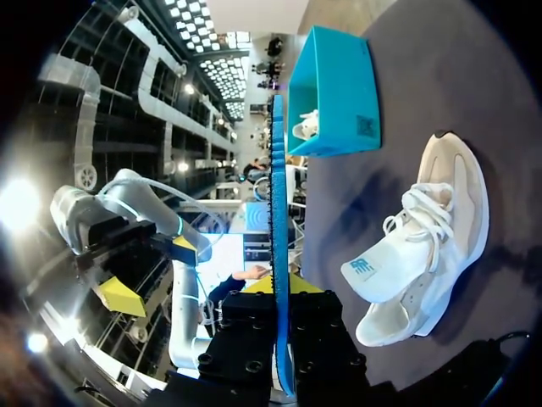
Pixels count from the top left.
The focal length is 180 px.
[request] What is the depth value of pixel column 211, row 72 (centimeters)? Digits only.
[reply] 559.9
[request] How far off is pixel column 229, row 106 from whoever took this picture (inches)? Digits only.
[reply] 269.2
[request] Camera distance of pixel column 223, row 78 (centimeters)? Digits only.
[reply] 591.9
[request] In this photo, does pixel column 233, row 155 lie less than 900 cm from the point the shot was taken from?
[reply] Yes.
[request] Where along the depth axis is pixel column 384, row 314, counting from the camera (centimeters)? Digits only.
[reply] 18.5
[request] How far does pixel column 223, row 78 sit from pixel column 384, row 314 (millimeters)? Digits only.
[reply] 8599
